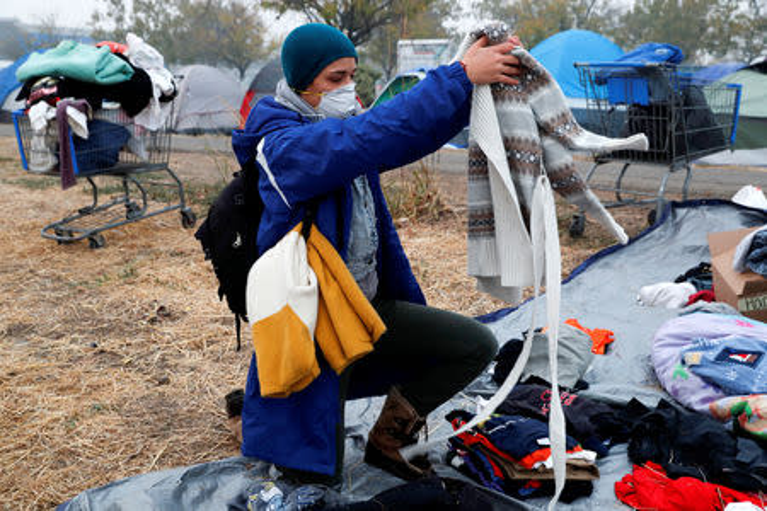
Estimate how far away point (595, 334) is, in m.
3.537
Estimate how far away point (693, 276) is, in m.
4.180
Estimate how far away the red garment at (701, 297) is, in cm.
378.2
